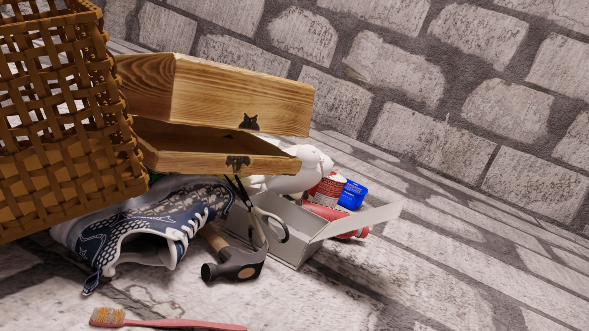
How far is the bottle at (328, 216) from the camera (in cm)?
94.5
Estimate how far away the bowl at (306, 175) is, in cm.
109.2
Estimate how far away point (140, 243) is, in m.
0.544
